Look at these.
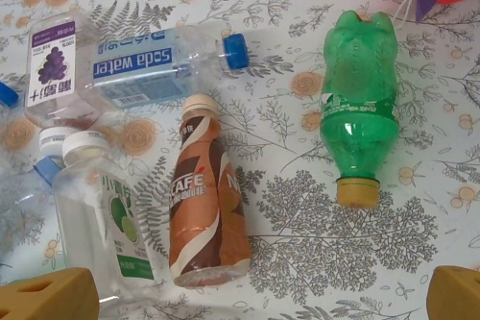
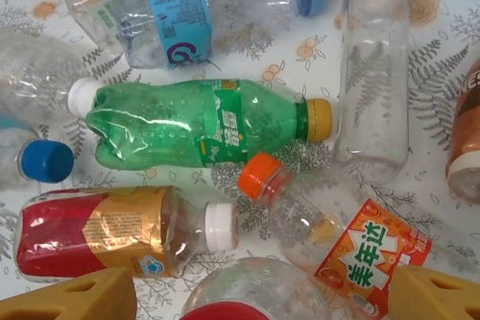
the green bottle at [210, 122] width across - 5.6 cm
